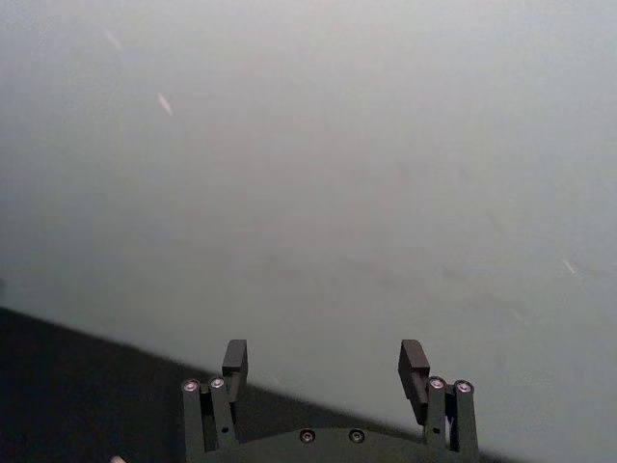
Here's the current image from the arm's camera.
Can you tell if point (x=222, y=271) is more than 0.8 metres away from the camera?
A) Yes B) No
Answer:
B
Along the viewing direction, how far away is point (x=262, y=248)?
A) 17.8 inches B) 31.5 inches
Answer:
A
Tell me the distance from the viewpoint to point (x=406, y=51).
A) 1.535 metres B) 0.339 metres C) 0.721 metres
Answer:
B
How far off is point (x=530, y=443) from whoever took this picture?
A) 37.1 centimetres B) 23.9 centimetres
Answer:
A
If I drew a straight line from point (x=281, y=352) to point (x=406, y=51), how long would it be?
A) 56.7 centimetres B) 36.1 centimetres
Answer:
B
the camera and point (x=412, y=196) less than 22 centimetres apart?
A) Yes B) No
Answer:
B
